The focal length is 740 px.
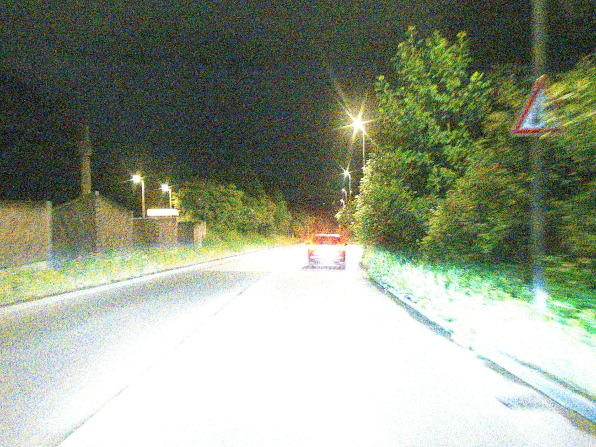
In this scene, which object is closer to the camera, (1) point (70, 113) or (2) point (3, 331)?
(2) point (3, 331)

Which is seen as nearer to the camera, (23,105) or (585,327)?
(585,327)

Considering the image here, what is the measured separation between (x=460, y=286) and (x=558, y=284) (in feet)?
16.6

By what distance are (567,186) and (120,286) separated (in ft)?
44.8

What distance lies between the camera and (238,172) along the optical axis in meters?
73.9

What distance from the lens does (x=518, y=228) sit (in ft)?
40.4

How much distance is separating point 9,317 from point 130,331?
3089 mm

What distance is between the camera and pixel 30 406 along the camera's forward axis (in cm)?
654

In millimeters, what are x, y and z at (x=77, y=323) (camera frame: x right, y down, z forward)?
(-3751, 1632, 12596)

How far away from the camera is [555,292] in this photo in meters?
9.90

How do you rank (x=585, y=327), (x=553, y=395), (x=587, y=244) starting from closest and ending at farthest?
1. (x=553, y=395)
2. (x=585, y=327)
3. (x=587, y=244)

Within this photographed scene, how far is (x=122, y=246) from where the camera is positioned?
2624 cm

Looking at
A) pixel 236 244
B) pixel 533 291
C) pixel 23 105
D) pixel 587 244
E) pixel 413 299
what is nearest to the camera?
pixel 587 244

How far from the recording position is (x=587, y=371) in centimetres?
678

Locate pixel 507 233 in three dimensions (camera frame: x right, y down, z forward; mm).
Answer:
(3277, 145, 11537)

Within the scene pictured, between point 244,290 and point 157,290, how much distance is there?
237 cm

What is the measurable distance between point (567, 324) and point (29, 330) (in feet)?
26.8

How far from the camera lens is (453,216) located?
1192 centimetres

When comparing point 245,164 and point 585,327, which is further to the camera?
point 245,164

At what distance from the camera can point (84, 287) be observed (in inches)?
746

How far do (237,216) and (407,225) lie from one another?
113ft

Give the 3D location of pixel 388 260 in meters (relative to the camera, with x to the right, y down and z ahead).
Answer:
(2.82, 1.09, 23.03)

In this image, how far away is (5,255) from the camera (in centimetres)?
1689
